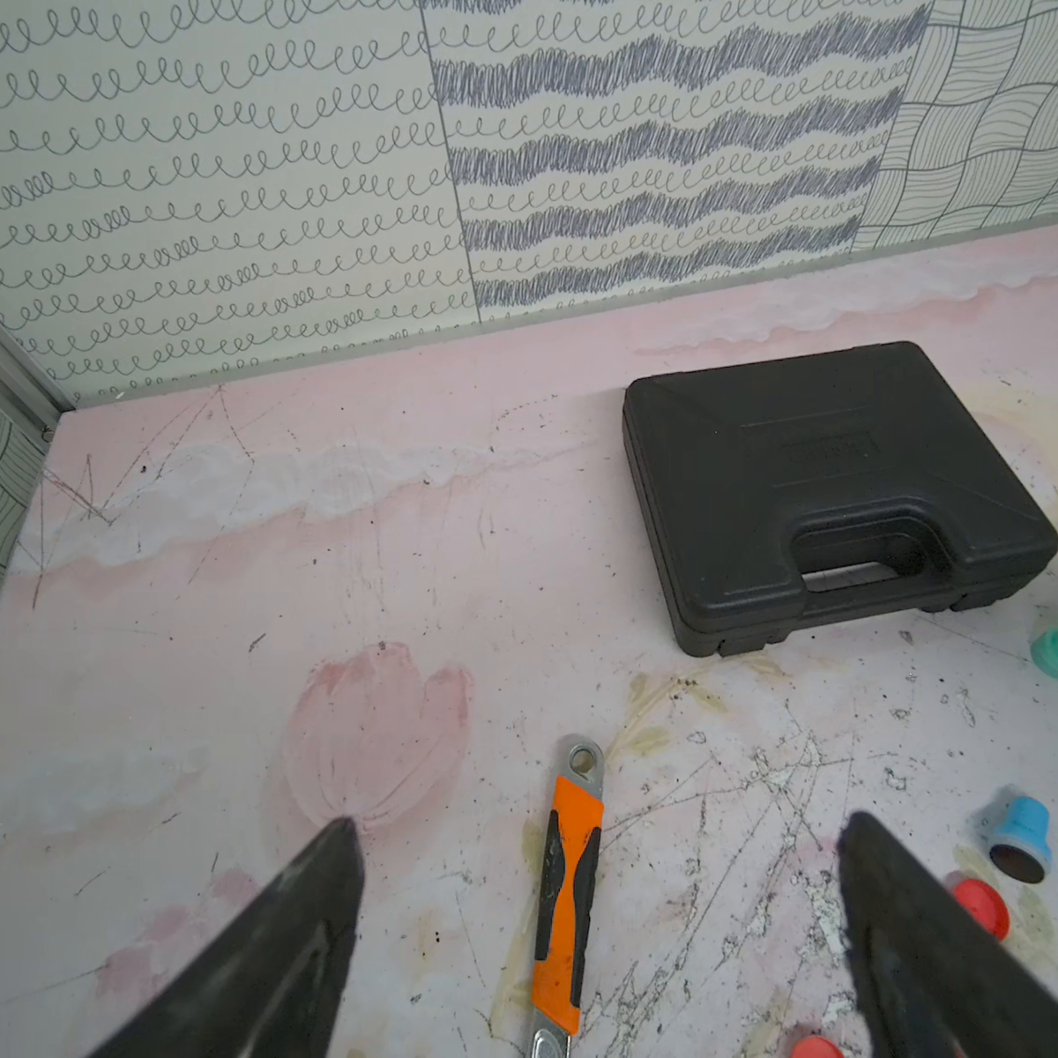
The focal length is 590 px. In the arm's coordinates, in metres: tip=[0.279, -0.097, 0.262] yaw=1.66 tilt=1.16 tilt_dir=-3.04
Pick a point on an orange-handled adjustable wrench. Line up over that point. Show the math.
Orange-handled adjustable wrench: pixel (574, 817)
Going straight down, the gripper lands at: (611, 973)
Offset right in the picture: about -0.020 m
Offset up in the picture: about 0.062 m
Picture right, in the arm's axes = (cos(yaw), sin(yaw)) = (cos(1.66), sin(1.66)) = (-0.089, 0.996)
Picture up, in the arm's axes = (-sin(yaw), cos(yaw)) = (-0.996, -0.089)
Move = offset right * picture right + offset up * picture up = -0.020 * (-0.089, 0.996) + 0.062 * (-0.996, -0.089) = (-0.060, -0.025) m
New position = tip + move = (0.279, -0.097) + (-0.060, -0.025) = (0.219, -0.122) m
Length of the move = sqrt((-0.060)^2 + (-0.025)^2) = 0.065 m
Lined up before the move (within 0.02 m)? 0.065 >= 0.02, so no
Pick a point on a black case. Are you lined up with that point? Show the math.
Black case: pixel (803, 465)
Going straight down, the gripper lands at: (611, 973)
Offset right in the picture: about 0.126 m
Offset up in the picture: about 0.243 m
Picture right, in the arm's axes = (cos(yaw), sin(yaw)) = (cos(1.66), sin(1.66)) = (-0.089, 0.996)
Picture up, in the arm's axes = (-sin(yaw), cos(yaw)) = (-0.996, -0.089)
Move = offset right * picture right + offset up * picture up = 0.126 * (-0.089, 0.996) + 0.243 * (-0.996, -0.089) = (-0.253, 0.104) m
New position = tip + move = (0.279, -0.097) + (-0.253, 0.104) = (0.026, 0.007) m
Length of the move = sqrt((-0.253)^2 + 0.104^2) = 0.274 m
Lined up (within 0.02 m)? 0.274 >= 0.02, so no
